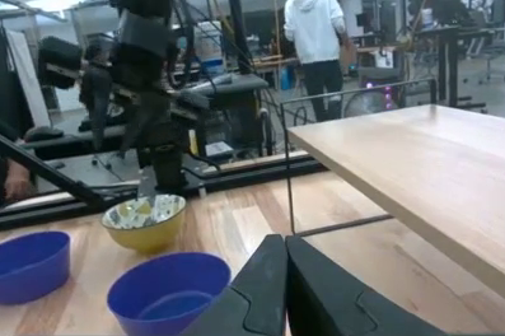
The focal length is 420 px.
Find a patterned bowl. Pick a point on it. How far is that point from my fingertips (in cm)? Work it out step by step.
Where the fingertips would meet: pixel (283, 248), depth ~ 10.9 cm
Patterned bowl: pixel (149, 227), depth ~ 53.9 cm
Forward = object depth - fingertip depth = 53.9 - 10.9 = 43.0 cm
Right of the fingertips ~ -13.2 cm
Down from the fingertips ~ 4.6 cm
Distance = sqrt(forward**2 + right**2 + down**2) = sqrt(43.0**2 + (-13.2)**2 + 4.6**2) = 45.2 cm
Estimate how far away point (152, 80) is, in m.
0.45
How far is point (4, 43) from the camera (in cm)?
370.8
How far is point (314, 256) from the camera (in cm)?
9.2
